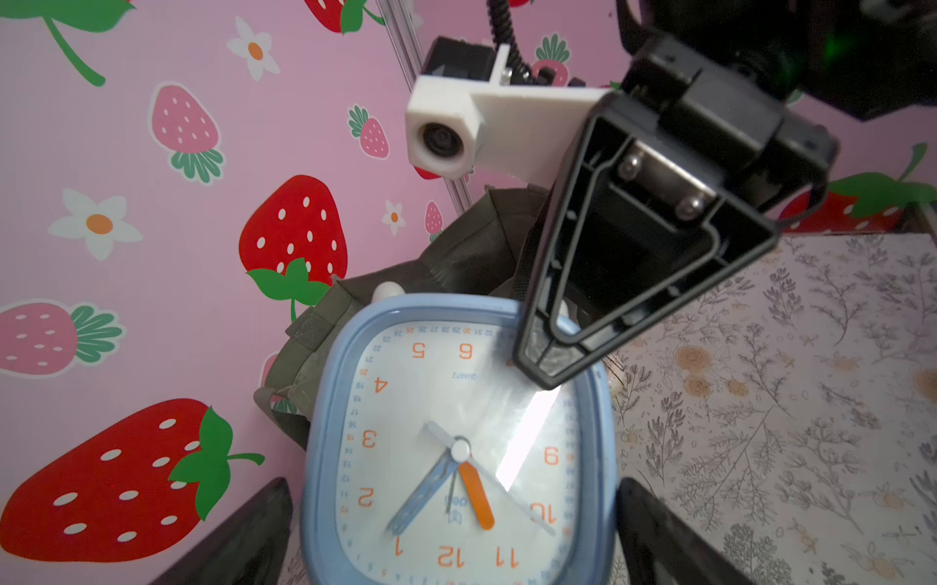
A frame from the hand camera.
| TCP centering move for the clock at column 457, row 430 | left by 0.0 inches, up by 0.2 inches |
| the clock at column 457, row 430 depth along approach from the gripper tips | 0.6 inches |
